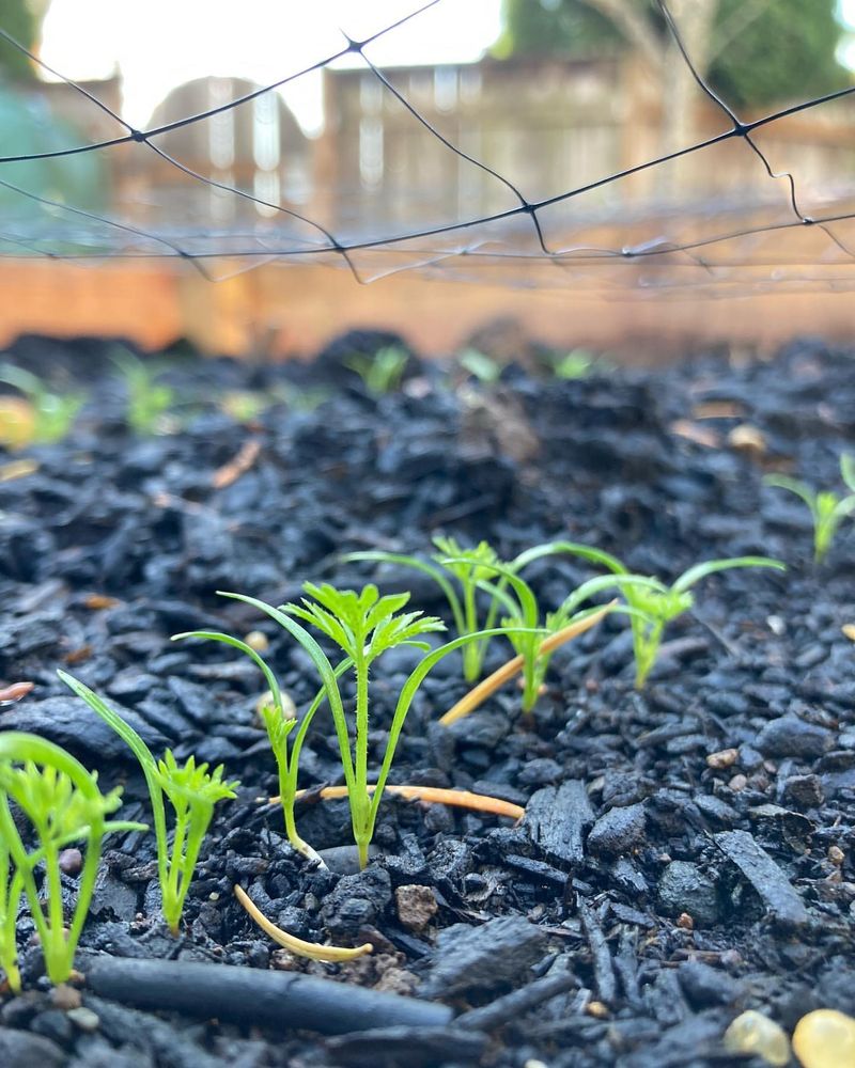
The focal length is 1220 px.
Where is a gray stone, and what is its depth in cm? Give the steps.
Pixel: (484, 956)
Endpoints: (429, 976), (545, 935)
Apparent span = sqrt((545 - 429)^2 + (976 - 935)^2) = 123 px
Actual span ≈ 1.4 cm
Depth = focal length * actual span / apparent span = 1220 * 1.4 / 123 = 13.9 cm
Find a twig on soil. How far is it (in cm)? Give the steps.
Pixel: (259, 998)
Endpoints: (86, 975), (451, 1017)
Apparent span = sqrt((451 - 86)^2 + (1017 - 975)^2) = 367 px
Actual span ≈ 4.0 cm
Depth = focal length * actual span / apparent span = 1220 * 4.0 / 367 = 13.3 cm
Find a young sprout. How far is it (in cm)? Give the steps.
Pixel: (360, 650)
Endpoints: (352, 591), (367, 862)
Apparent span = sqrt((367 - 352)^2 + (862 - 591)^2) = 271 px
Actual span ≈ 3.3 cm
Depth = focal length * actual span / apparent span = 1220 * 3.3 / 271 = 14.9 cm
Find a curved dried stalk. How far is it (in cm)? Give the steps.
Pixel: (429, 798)
Endpoints: (262, 798), (525, 811)
Apparent span = sqrt((525 - 262)^2 + (811 - 798)^2) = 263 px
Actual span ≈ 3.6 cm
Depth = focal length * actual span / apparent span = 1220 * 3.6 / 263 = 16.7 cm
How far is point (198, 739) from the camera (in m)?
0.177
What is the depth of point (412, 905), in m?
0.145
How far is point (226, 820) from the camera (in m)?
0.160
